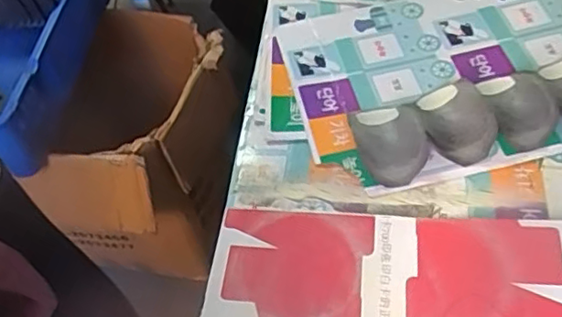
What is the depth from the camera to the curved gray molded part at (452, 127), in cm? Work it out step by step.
Edges: (443, 86), (480, 161)
Physical size parallel to the image plane ≈ 12.5 cm
Size in the image = sqrt((480 - 443)^2 + (161 - 86)^2) = 84 px
Focal length ≈ 590 px
Distance from the camera = focal length * physical size / size in the image = 590 * 12.5 / 84 = 87.8 cm
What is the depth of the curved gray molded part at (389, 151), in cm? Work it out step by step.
Edges: (380, 108), (404, 186)
Physical size parallel to the image plane ≈ 11.9 cm
Size in the image = sqrt((404 - 380)^2 + (186 - 108)^2) = 82 px
Distance from the camera = focal length * physical size / size in the image = 590 * 11.9 / 82 = 85.6 cm
